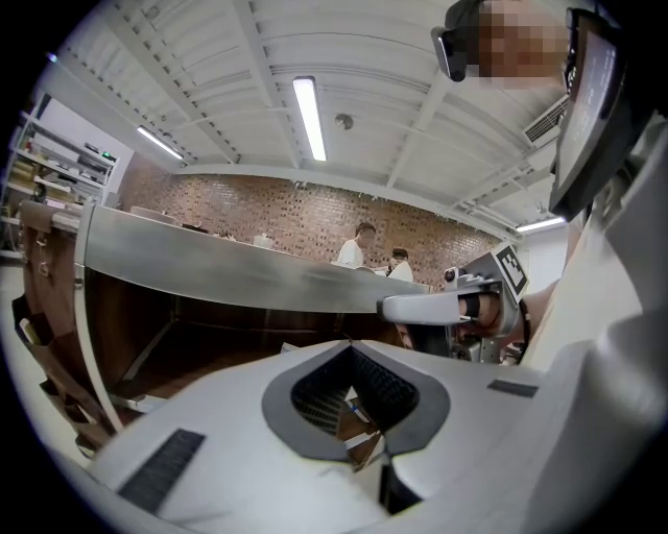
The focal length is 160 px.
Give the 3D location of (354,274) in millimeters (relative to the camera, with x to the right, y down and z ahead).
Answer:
(28, 16, 273)

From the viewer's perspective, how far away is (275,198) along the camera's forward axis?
83.14 inches

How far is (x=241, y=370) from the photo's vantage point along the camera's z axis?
0.067 metres

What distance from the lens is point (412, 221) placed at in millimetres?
2265

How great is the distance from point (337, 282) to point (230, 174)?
2946 millimetres

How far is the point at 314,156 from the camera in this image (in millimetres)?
1678

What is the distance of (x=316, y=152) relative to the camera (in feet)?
5.238

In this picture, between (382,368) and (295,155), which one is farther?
(295,155)

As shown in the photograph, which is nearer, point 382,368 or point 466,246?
point 382,368

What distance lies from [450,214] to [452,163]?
1.010m

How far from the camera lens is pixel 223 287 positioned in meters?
0.169

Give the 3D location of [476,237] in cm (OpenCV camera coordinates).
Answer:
(257.8, -52.7, 237.5)

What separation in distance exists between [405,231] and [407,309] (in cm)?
237.3

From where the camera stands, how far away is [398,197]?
7.387ft

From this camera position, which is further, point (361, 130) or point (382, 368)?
point (361, 130)

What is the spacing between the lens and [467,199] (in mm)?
1930

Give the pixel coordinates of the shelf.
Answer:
[58, 170]

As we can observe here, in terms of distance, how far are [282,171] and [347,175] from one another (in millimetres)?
994
